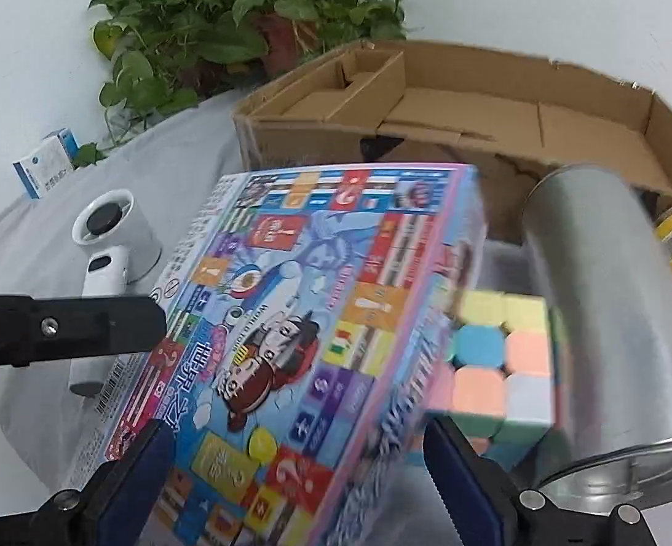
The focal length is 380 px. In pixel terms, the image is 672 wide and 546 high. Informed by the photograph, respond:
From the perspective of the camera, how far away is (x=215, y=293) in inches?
6.33

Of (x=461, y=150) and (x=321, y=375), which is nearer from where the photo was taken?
(x=321, y=375)

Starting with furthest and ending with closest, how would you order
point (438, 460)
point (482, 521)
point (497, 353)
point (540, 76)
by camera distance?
point (540, 76)
point (497, 353)
point (438, 460)
point (482, 521)

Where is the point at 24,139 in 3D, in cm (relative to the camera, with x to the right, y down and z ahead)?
(-53.4, -25.6, 46.4)

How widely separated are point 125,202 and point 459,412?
27.6cm

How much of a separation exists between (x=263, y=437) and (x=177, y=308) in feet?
0.259

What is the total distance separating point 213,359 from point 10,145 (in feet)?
2.116

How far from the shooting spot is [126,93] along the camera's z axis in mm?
549

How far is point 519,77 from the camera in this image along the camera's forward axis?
408mm

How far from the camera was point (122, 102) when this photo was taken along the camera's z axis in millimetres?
592

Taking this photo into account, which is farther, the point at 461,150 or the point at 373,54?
the point at 373,54

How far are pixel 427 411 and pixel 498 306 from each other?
57mm

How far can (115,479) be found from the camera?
0.065 meters

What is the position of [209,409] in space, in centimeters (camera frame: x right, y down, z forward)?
(-4.6, 5.0, 12.6)

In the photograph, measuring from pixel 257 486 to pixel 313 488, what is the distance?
1.9 cm

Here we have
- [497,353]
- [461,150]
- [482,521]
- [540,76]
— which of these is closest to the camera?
[482,521]

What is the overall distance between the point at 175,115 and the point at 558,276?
63.7 cm

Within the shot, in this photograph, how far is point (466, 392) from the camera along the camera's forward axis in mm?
127

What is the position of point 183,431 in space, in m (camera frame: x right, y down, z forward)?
(-0.056, 0.058, 0.122)

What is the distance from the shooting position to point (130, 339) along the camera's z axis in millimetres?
107

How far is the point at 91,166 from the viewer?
49.0 centimetres

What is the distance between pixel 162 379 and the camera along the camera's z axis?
14.0 centimetres
